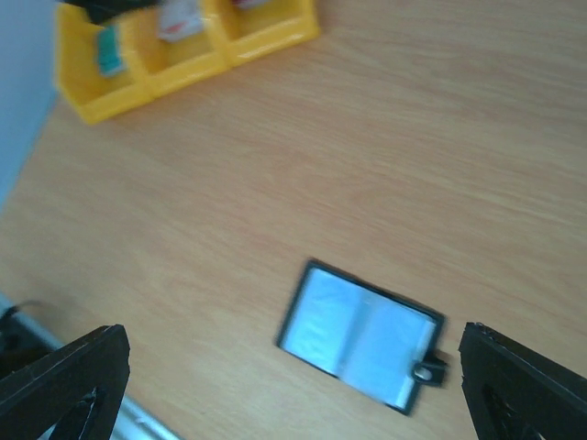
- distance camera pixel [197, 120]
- 50.1 centimeters.
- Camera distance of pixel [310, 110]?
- 45.1 centimeters.
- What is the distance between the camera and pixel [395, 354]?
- 35.8 centimeters.
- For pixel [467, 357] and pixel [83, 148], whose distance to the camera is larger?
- Pixel [83, 148].
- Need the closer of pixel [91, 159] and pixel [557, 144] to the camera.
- Pixel [557, 144].
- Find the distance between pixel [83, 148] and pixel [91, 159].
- 2.8 centimeters.
